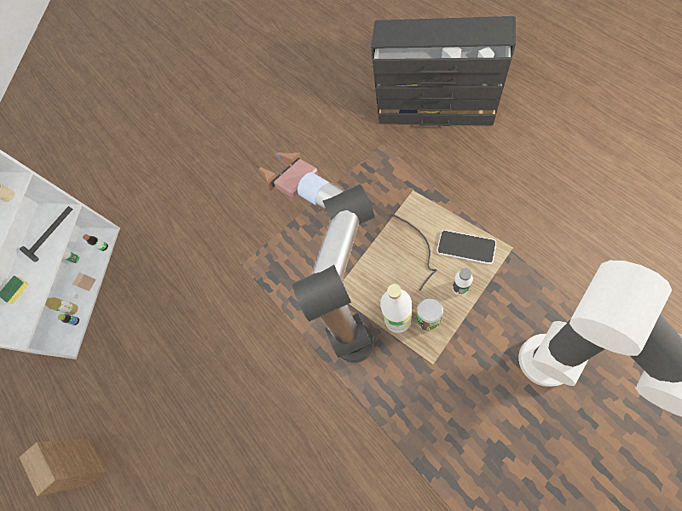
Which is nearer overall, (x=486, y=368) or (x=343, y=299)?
(x=343, y=299)

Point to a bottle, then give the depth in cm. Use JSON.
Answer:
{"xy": [396, 309], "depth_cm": 100.4}

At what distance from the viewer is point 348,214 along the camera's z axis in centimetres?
91.1

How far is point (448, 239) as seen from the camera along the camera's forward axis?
1.268 meters

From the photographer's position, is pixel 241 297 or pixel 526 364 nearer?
pixel 526 364

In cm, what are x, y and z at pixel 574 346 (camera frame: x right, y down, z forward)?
(43.9, 17.1, 80.2)

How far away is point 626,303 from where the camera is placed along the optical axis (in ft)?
2.014

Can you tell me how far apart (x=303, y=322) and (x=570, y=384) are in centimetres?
70.0

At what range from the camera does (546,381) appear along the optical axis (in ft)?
3.513

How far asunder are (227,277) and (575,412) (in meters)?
1.653

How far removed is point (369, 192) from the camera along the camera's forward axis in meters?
1.375

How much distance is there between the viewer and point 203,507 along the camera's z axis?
183.0 centimetres

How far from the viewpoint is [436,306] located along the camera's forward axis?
1090 mm

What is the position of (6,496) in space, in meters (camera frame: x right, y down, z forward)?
(-1.550, 1.116, 1.973)

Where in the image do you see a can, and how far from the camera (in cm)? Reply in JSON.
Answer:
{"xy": [429, 313], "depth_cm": 108.6}

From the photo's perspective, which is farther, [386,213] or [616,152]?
[616,152]

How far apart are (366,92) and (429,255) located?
1.550 m

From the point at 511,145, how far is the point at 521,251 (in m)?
0.594

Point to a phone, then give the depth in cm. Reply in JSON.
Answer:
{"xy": [466, 247], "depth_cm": 125.1}

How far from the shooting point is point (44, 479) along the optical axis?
5.465 feet
